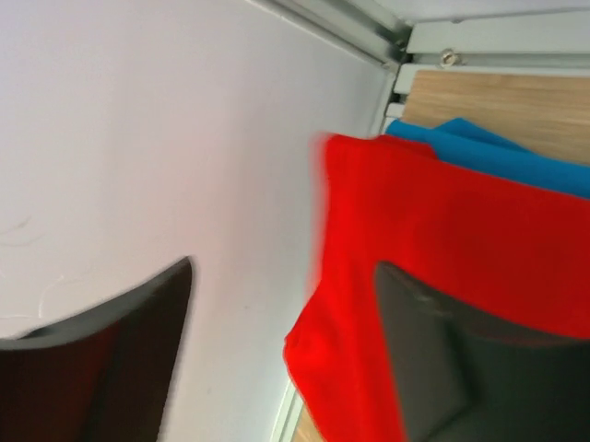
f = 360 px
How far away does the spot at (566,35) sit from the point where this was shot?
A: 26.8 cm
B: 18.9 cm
B
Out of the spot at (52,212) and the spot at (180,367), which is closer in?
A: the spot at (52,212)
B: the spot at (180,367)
A
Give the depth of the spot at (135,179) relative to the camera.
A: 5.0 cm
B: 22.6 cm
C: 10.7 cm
B
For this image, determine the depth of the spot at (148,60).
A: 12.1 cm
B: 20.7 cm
B
